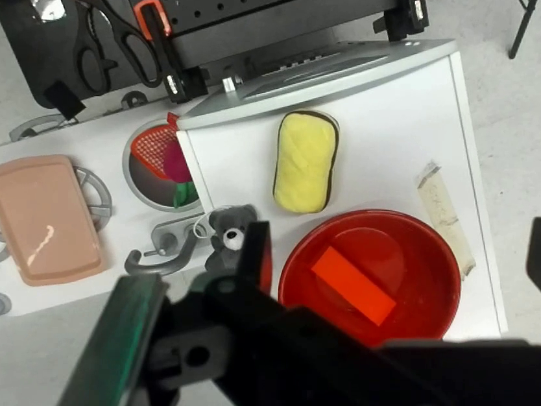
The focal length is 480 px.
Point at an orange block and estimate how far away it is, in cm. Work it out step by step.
Location: (355, 284)
Opposite edges: (343, 298), (364, 274)
Span in pixels = sqrt((364 - 343)**2 + (298 - 274)**2) = 32 px
Real span ~ 3.0 cm
Depth = focal length * real span / span in pixels = 480 * 3.0 / 32 = 45.0 cm
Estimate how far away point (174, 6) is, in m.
0.494
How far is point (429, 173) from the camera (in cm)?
44.0
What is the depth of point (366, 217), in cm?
41.0
